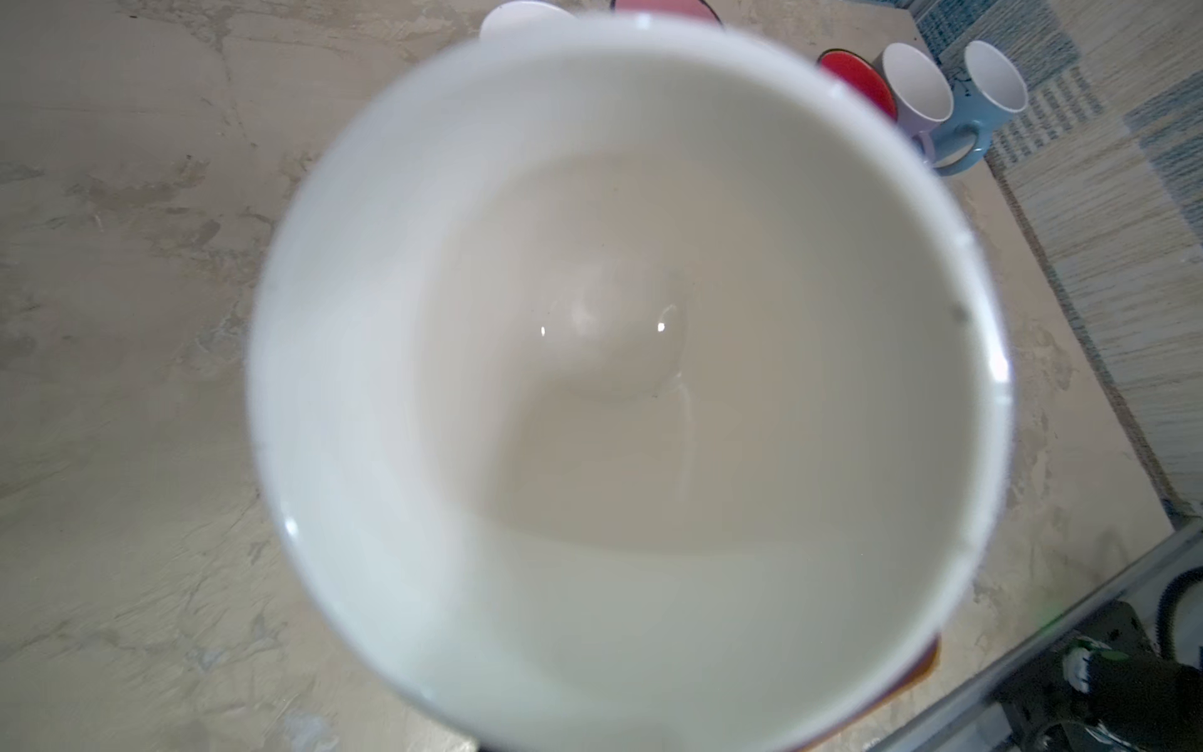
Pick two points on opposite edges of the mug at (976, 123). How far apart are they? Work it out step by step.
Physical size ≈ 12.5 cm
Opposite edges: (957, 173), (1004, 55)
Apparent size = √((1004 - 957)² + (173 - 55)²) = 127 px
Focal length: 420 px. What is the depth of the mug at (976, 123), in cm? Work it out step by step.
Depth = focal length × physical size / apparent size = 420 × 12.5 / 127 = 41.3 cm
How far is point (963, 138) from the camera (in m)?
0.422
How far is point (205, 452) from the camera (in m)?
0.241
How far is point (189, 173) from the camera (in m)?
0.280
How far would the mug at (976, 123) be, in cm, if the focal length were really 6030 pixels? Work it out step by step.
Depth = focal length × physical size / apparent size = 6030 × 12.5 / 127 = 593.5 cm
